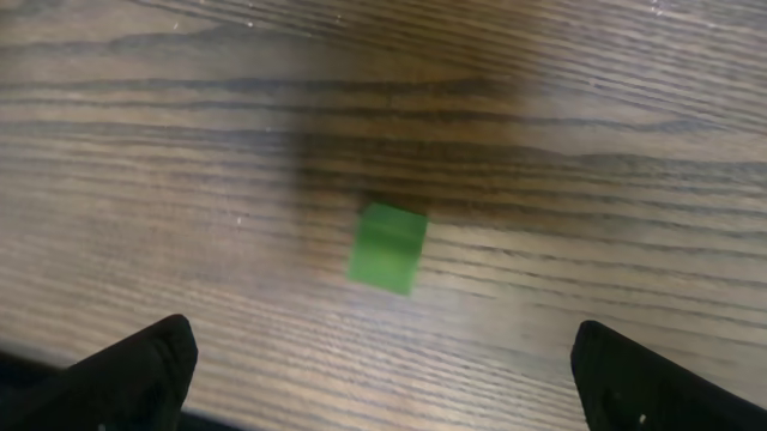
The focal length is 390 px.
- end effector to the green cube at pixel (388, 249) axial: 51 millimeters.
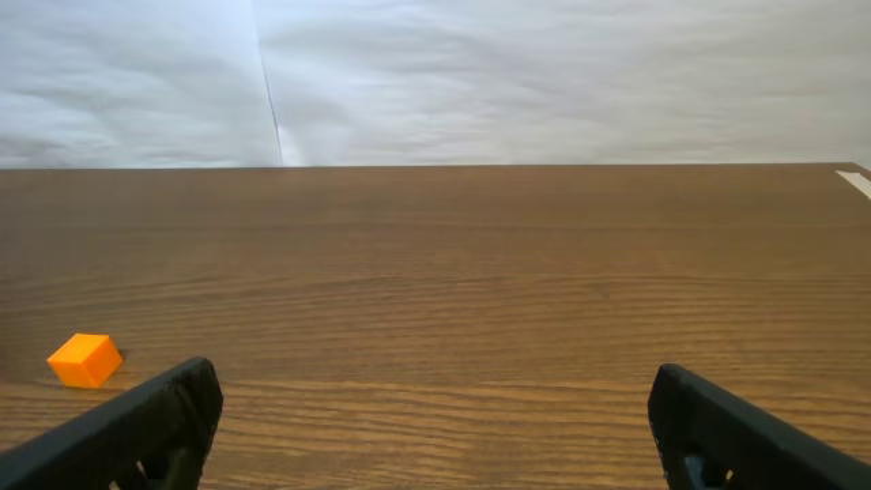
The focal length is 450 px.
- end effector to the orange cube at pixel (83, 360) axial: 155 millimeters.
